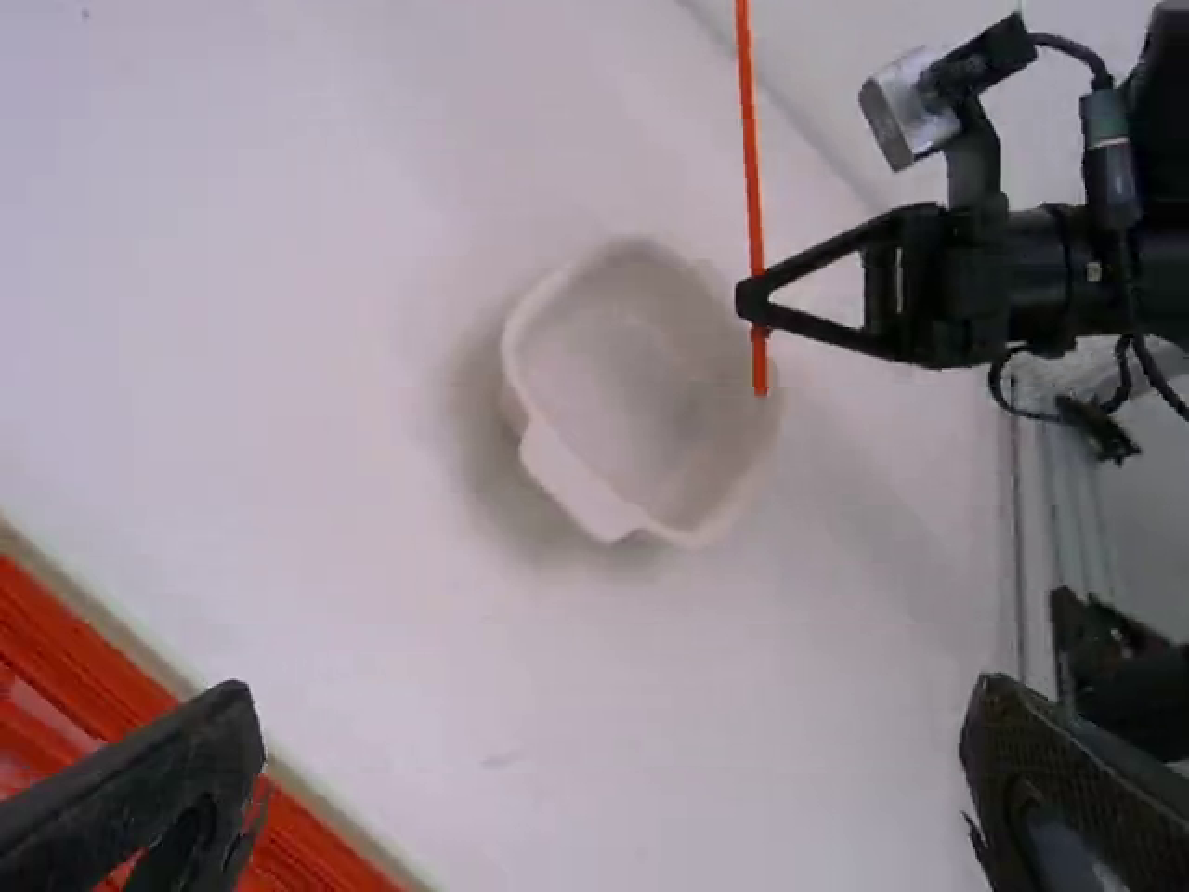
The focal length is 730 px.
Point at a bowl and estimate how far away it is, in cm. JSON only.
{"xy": [632, 398], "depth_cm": 41.3}
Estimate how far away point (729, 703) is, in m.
0.35
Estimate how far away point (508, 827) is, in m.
0.26
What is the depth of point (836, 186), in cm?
84.4
